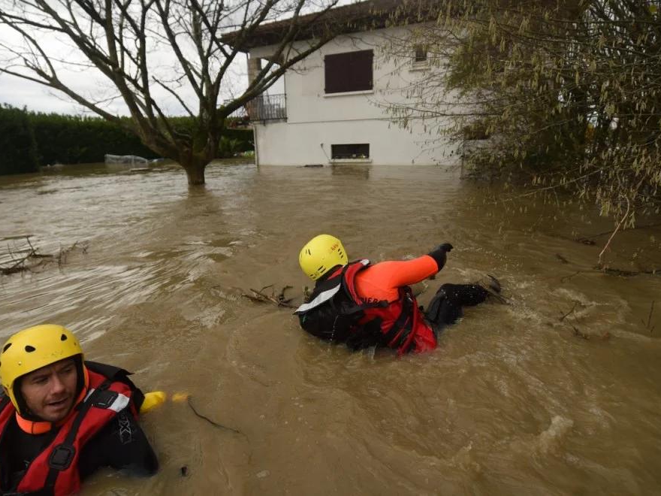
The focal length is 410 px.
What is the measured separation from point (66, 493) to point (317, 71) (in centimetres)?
1740

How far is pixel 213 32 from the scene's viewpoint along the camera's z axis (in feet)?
34.9

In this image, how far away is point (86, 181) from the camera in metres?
15.5

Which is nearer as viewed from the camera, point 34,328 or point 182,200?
point 34,328

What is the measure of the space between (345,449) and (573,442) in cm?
118

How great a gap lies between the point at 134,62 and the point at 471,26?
9.53 meters

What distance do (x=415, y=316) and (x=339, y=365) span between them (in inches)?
27.2

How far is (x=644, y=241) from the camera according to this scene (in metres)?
5.64

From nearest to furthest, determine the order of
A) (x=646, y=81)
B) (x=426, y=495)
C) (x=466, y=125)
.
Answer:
(x=426, y=495) → (x=646, y=81) → (x=466, y=125)

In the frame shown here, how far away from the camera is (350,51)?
646 inches

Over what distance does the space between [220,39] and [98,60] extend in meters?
3.37

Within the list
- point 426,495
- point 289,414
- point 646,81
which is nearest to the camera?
point 426,495

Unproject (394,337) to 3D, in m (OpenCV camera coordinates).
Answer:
(0.47, 0.67, 3.10)

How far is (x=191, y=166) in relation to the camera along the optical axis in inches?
491

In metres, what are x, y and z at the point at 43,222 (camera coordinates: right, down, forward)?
(-5.92, -0.52, 8.27)

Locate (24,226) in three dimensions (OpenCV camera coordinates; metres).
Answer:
(-6.12, -0.43, 7.98)

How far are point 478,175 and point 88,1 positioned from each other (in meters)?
10.0

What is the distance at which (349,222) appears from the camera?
719cm

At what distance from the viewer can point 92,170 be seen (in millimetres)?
19882

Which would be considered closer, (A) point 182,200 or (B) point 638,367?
(B) point 638,367

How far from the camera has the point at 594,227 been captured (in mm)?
6580

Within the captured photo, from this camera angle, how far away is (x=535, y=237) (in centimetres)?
603

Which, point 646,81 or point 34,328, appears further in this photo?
point 646,81
